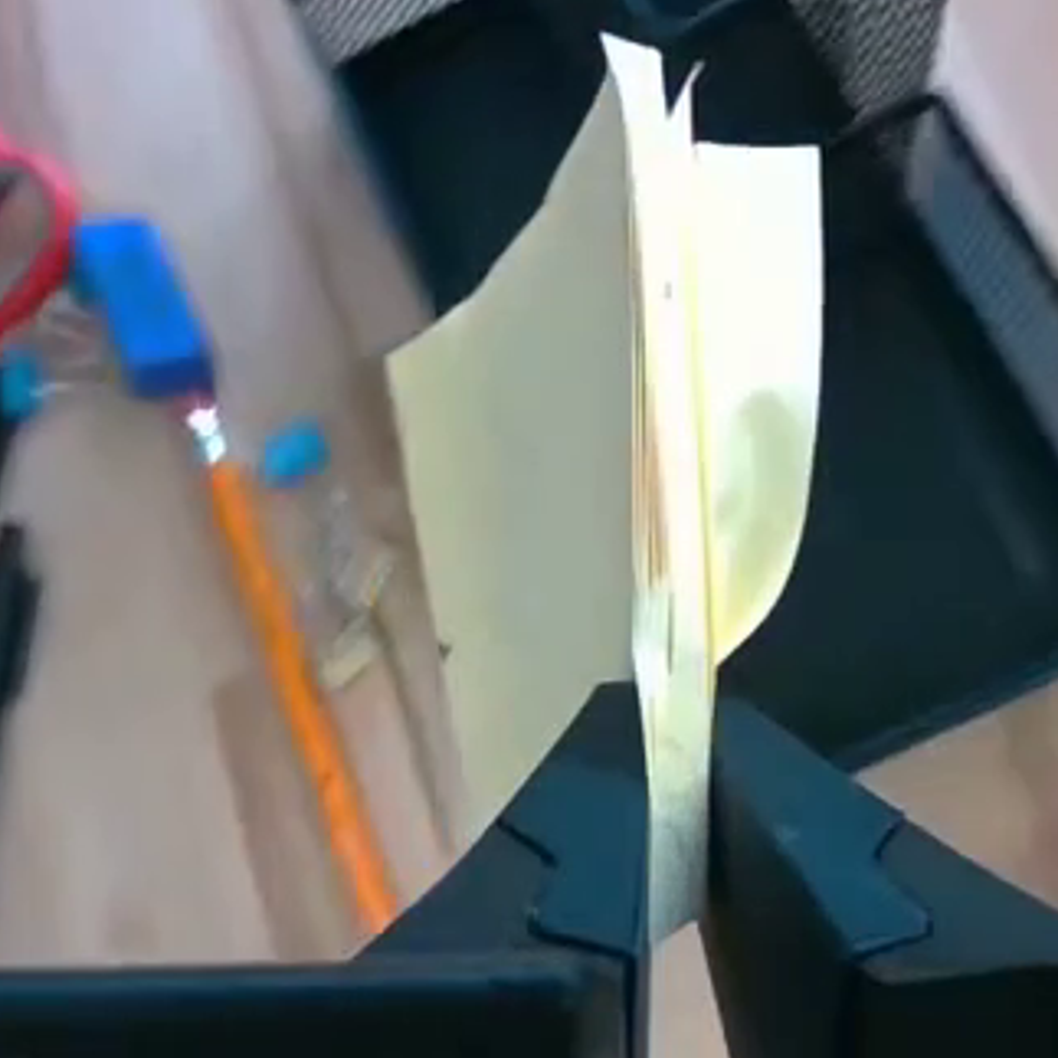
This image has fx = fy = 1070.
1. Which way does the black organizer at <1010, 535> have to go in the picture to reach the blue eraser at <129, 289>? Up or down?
up
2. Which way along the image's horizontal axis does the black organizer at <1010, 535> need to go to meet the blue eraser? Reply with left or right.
left
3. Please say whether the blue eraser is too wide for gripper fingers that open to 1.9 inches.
no
